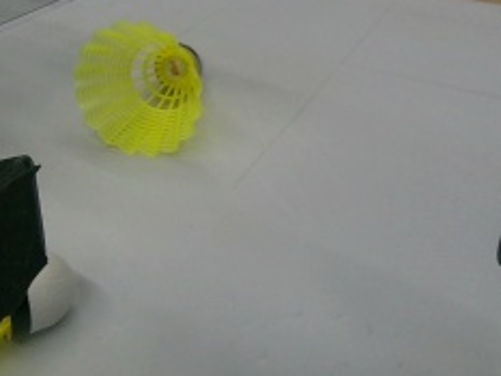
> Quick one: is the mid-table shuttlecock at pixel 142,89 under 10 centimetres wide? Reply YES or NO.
YES
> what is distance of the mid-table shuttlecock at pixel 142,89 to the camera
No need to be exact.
about 23 centimetres
